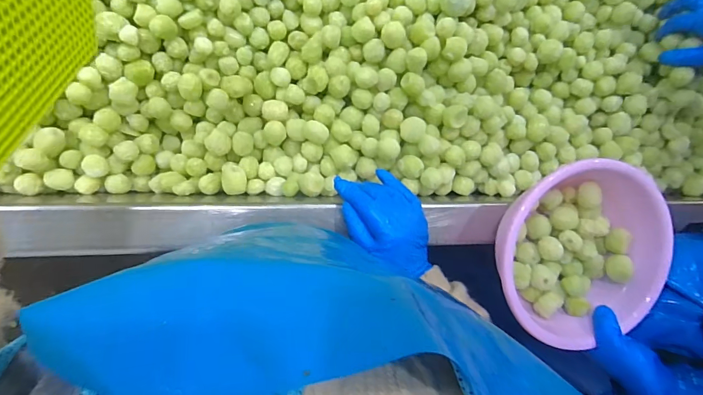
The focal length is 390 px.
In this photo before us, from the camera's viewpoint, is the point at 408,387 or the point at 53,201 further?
the point at 53,201

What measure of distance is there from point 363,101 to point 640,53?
474 mm

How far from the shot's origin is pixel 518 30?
56.1 cm

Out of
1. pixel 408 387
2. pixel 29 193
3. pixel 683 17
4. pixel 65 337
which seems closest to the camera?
pixel 65 337

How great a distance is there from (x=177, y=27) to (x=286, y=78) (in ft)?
0.469

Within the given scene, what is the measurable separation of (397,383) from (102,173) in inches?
18.05

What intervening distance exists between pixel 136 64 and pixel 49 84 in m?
0.202

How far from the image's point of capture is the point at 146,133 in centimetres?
51.3

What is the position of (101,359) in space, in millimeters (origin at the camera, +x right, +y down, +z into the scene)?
(-96, 62, 149)

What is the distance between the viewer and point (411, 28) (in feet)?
1.667

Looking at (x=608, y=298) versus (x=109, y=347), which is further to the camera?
(x=608, y=298)

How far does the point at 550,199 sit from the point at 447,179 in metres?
0.128

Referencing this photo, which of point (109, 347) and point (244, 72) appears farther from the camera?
point (244, 72)

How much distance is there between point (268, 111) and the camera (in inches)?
20.06

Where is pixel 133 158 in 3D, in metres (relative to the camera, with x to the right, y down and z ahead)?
(-0.279, -0.050, 0.499)

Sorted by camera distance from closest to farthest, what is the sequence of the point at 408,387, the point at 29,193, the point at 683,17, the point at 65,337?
1. the point at 65,337
2. the point at 408,387
3. the point at 29,193
4. the point at 683,17

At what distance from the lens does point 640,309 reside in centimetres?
46.9

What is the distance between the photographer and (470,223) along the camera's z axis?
0.497 m

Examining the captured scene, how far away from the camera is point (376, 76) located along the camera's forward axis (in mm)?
502

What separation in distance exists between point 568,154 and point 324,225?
1.271ft

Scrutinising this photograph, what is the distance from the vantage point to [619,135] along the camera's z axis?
0.606m

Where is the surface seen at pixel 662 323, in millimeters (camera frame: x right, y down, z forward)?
(375, 152, 472)

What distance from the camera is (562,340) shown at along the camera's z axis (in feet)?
1.501
